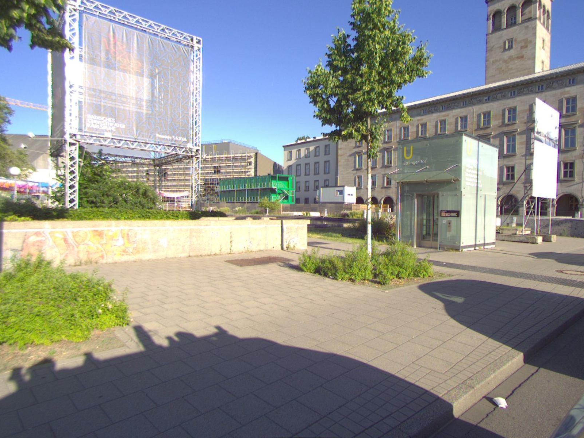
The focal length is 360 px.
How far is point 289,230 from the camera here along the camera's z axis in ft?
38.4

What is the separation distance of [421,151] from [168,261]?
10.5 meters

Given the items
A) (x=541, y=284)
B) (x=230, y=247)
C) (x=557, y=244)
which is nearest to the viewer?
(x=541, y=284)

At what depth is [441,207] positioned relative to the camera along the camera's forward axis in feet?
44.8

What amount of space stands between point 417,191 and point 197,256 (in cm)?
923

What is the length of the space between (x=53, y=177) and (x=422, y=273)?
46.9 feet

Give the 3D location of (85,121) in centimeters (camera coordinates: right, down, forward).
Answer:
(-771, -349, 1376)

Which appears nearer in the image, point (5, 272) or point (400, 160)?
point (5, 272)

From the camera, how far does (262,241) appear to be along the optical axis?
1102 cm

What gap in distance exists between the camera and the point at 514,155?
169ft

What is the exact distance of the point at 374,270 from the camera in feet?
25.9

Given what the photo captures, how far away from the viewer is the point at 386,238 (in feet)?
55.6

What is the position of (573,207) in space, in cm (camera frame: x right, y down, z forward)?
(3923, -149, 4908)

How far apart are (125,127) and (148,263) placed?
8.58 m

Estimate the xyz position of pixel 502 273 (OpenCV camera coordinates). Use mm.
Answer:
(4892, 1210, 8255)

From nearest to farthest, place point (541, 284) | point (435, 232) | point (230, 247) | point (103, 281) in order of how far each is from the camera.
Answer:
point (103, 281) → point (541, 284) → point (230, 247) → point (435, 232)

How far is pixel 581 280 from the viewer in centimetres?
753

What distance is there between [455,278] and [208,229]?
20.5 ft

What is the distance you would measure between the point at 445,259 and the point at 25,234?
10246mm

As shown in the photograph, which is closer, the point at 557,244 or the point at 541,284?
the point at 541,284

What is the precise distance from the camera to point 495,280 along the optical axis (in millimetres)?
7399

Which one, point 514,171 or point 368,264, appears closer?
point 368,264

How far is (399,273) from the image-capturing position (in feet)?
24.9
